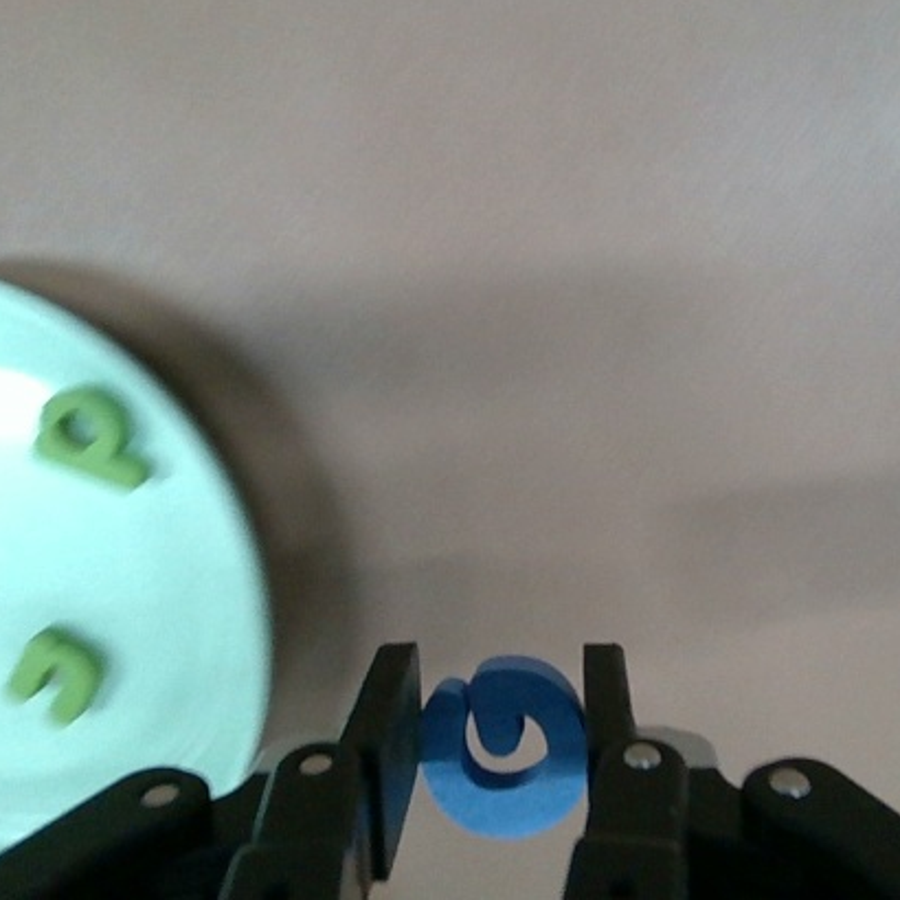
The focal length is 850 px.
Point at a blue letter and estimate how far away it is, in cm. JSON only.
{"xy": [501, 747], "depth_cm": 14.7}
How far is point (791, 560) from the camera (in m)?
0.24
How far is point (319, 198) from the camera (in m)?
0.23
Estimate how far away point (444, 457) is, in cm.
24.2
